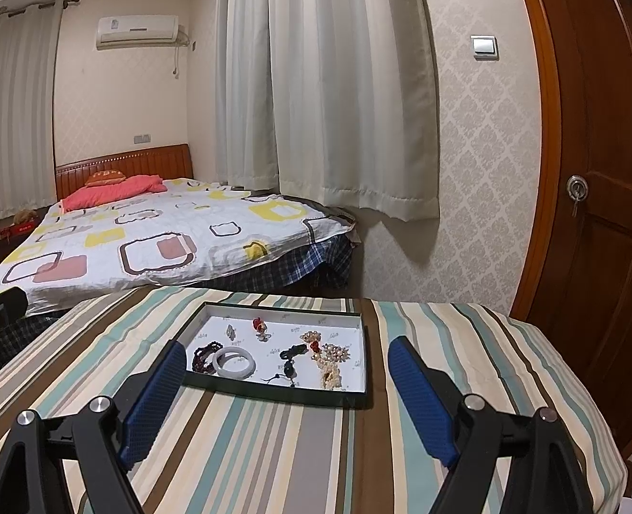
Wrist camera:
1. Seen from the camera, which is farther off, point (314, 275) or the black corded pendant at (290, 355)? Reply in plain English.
Point (314, 275), it's more distant.
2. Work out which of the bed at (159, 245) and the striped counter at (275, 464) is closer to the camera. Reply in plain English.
The striped counter is in front.
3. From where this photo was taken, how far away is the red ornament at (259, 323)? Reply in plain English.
I'd say 22.1 inches.
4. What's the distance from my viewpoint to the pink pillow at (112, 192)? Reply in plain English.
Estimated at 72.1 inches.
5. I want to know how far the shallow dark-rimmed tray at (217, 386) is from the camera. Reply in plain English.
15.3 inches or so.
